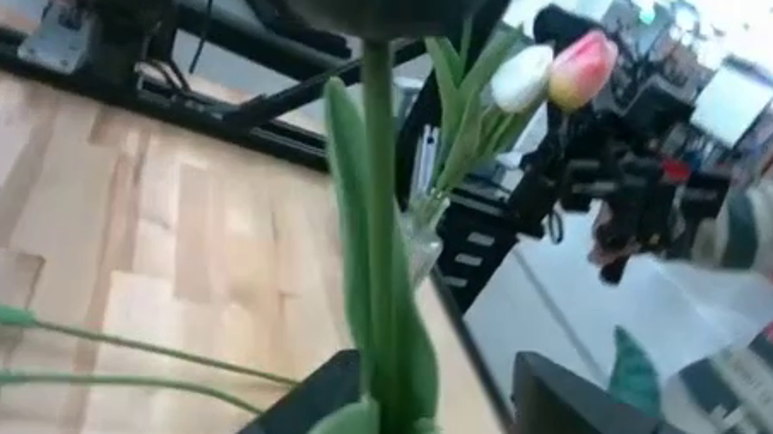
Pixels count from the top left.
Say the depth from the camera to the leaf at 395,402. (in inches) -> 3.8 inches
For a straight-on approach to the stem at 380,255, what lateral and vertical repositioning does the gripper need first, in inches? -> left 0.5 inches, up 1.1 inches
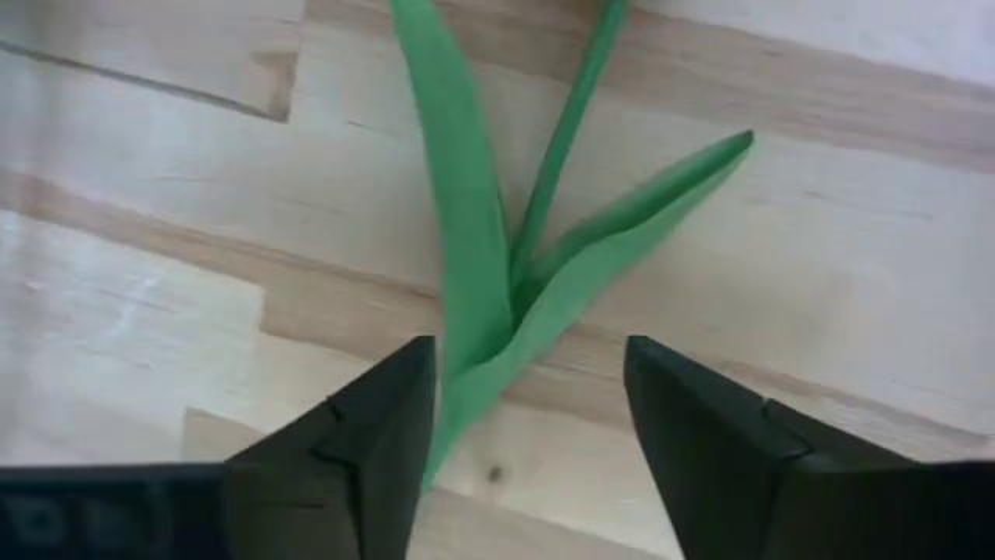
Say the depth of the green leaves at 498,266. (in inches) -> 5.0 inches
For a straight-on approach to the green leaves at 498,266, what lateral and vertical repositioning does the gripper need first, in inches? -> left 0.4 inches, up 0.5 inches
